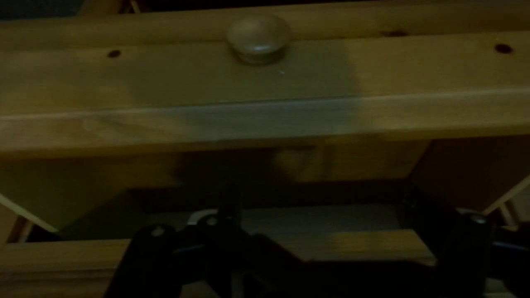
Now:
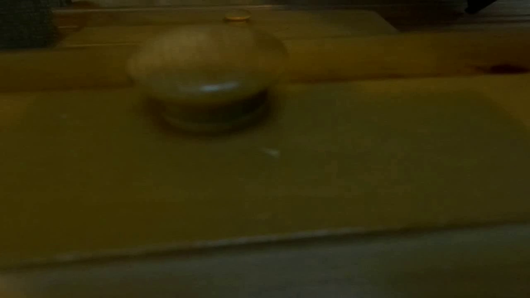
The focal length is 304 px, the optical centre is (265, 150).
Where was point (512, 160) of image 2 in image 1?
[364, 77]
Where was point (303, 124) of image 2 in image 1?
[289, 62]
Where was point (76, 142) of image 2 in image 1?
[203, 68]
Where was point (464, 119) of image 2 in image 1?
[355, 61]
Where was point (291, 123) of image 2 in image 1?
[285, 61]
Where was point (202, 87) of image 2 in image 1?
[251, 48]
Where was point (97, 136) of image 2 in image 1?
[210, 65]
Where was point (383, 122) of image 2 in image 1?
[321, 61]
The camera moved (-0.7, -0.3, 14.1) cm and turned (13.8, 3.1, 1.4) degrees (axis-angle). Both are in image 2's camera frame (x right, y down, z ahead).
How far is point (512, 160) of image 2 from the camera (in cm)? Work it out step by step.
Same point in image 1: (364, 77)
Lens distortion: small
With the camera's turn undone = (364, 77) rotated by (-13.8, -3.1, -1.4) degrees = (343, 150)
Disparity in x = 343 − 512 = -169 px
Pixels from centre = 343 − 265 = 78 px
Depth = (focal length × move right − pixels from centre × move ahead) ÷ disparity = (304 × (-0.7) − 78 × 14.1) ÷ (-169) = (-212.8 − 1099.8) ÷ (-169) = -1312.6 ÷ (-169) = 7.8 cm
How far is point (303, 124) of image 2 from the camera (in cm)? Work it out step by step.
Same point in image 1: (289, 62)
Lens distortion: small
With the camera's turn undone = (289, 62) rotated by (-13.8, -3.1, -1.4) degrees = (271, 137)
Disparity in x = 271 − 303 = -32 px
Pixels from centre = 271 − 265 = 6 px
Depth = (focal length × move right − pixels from centre × move ahead) ÷ disparity = (304 × (-0.7) − 6 × 14.1) ÷ (-32) = (-212.8 − 84.6) ÷ (-32) = -297.4 ÷ (-32) = 9.3 cm
